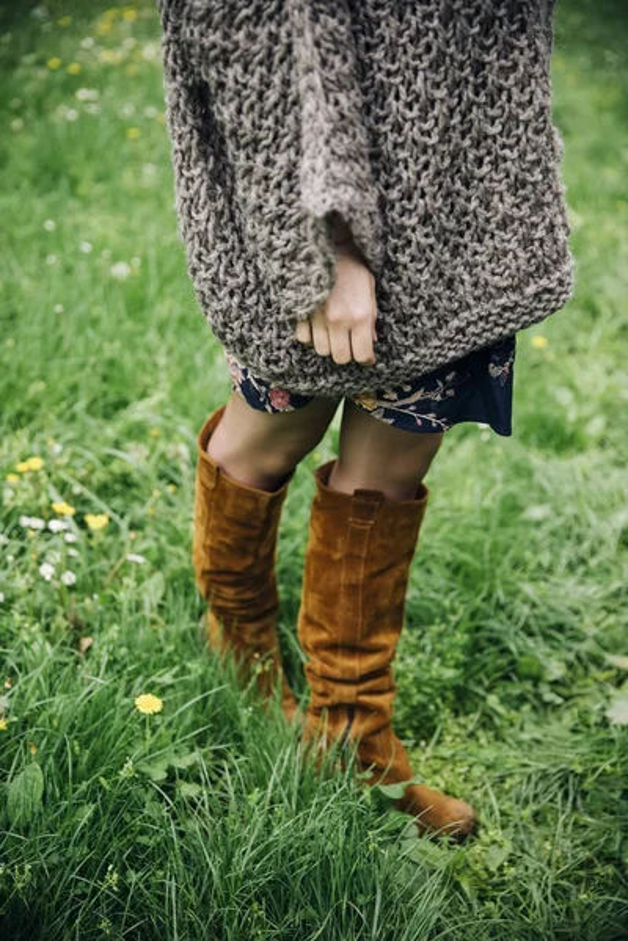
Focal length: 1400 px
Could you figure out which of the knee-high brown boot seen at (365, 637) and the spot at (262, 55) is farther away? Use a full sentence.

Of the knee-high brown boot seen at (365, 637) and the spot at (262, 55), the more remote from the camera is the knee-high brown boot seen at (365, 637).

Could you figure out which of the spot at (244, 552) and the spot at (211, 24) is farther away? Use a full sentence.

Of the spot at (244, 552) and the spot at (211, 24), the more remote from the camera is the spot at (244, 552).

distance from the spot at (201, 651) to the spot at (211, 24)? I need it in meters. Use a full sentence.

In the real scene, the spot at (201, 651) and the spot at (211, 24) are separated by 0.8m, point to point.

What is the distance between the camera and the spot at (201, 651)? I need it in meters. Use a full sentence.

Judging by eye, the spot at (201, 651) is 1.7m from the camera.

